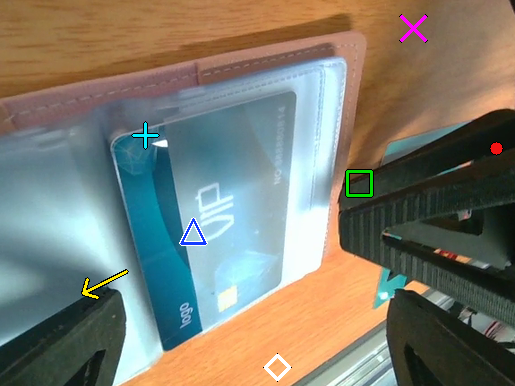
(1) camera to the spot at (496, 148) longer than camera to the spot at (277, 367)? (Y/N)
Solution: N.
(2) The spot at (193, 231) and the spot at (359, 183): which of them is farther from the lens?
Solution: the spot at (359, 183)
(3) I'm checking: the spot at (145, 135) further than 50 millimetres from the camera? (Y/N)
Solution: Y.
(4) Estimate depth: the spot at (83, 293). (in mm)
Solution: That's 95 millimetres.
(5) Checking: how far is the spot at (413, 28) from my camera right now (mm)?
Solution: It's roughly 132 millimetres from the lens.
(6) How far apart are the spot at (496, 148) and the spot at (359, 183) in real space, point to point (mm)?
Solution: 54 millimetres or so.
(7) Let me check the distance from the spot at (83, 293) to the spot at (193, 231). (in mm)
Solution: They're about 34 millimetres apart.
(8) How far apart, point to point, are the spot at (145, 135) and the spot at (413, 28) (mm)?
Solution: Estimated: 110 millimetres.
